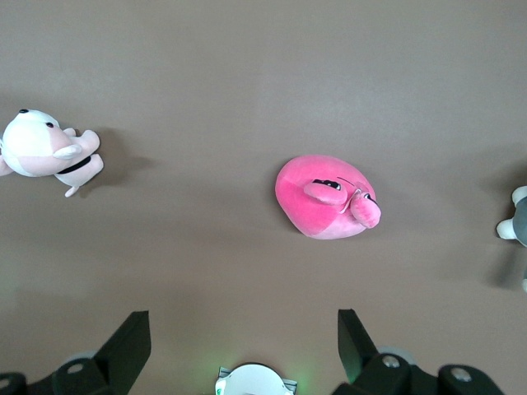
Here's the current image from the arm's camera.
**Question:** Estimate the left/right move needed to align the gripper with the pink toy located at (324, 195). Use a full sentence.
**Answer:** With respect to the gripper tips, the lateral displacement of the pink toy located at (324, 195) is 0.100 m right.

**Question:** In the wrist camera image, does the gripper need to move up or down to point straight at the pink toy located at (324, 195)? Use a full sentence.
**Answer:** In image space, the end effector points at the pink toy located at (324, 195) after moving up.

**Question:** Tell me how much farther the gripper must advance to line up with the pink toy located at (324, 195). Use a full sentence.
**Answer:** Depth-wise, along the approach, the pink toy located at (324, 195) lies in front of the fingers by 0.306 m.

